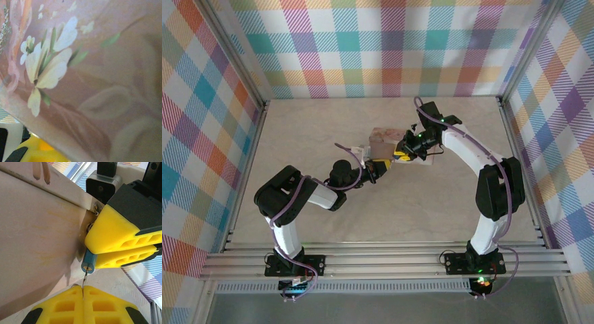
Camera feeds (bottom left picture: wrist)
- Do you think pixel [116, 306] or pixel [71, 231] is closer to the camera? Return JSON.
- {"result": "pixel [116, 306]"}
- From this vantage point, how far off is the tiny dark blue-teal padlock located at [88, 263]? I need it in cm. Return JSON.
- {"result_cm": 10.1}
- Could you tell me how far apart the tiny dark blue-teal padlock located at [88, 263] and pixel [101, 215] really are? I need it in cm. Return JSON.
- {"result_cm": 3.8}
- What is the direct line distance between pixel [71, 231] and pixel [152, 266]? I need it in cm. Return JSON.
- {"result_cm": 62.3}
